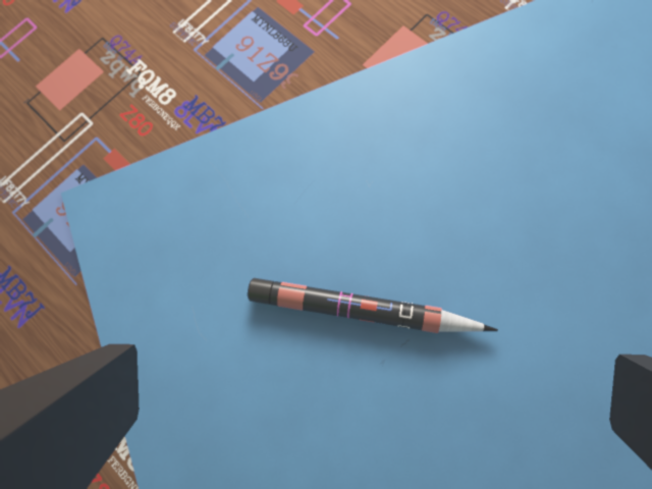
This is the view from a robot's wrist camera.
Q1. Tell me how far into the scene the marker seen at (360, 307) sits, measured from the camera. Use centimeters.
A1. 26.6 centimeters

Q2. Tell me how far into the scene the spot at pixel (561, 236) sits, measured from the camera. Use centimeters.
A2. 28.1 centimeters

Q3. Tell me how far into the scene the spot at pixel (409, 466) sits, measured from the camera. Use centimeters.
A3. 25.6 centimeters

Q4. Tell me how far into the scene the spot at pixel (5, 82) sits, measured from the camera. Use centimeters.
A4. 34.3 centimeters

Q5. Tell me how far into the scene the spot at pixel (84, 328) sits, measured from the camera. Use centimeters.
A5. 29.2 centimeters

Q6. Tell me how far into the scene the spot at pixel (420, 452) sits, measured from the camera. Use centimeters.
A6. 25.7 centimeters

